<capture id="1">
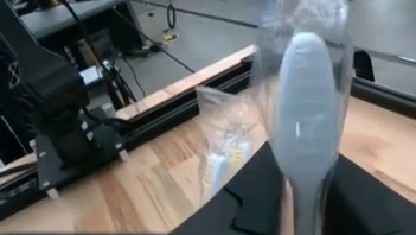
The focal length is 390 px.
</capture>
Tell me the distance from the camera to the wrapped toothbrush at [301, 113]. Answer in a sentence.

From where the picture was taken, the wrapped toothbrush at [301, 113] is about 3 inches away.

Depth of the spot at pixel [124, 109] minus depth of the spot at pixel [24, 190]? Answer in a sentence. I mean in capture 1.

From the viewpoint, the spot at pixel [124, 109] is farther than the spot at pixel [24, 190] by approximately 7 inches.

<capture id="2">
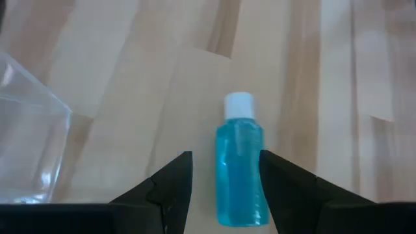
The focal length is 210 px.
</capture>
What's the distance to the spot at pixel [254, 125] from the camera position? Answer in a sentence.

The spot at pixel [254, 125] lies at roughly 6 inches from the camera.

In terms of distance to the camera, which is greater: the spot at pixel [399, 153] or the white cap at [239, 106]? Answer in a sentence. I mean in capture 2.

Of the spot at pixel [399, 153] and the white cap at [239, 106], the one farther from the camera is the spot at pixel [399, 153].

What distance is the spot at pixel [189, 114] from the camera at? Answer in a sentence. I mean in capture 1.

The spot at pixel [189, 114] appears at a camera distance of 26 inches.

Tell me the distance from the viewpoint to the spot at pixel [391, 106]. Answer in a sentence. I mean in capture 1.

The depth at the spot at pixel [391, 106] is 19 inches.

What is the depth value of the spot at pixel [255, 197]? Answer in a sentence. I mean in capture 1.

The spot at pixel [255, 197] has a depth from the camera of 3 inches.

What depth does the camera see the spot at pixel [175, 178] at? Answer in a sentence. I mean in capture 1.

The distance from the camera to the spot at pixel [175, 178] is 21 inches.

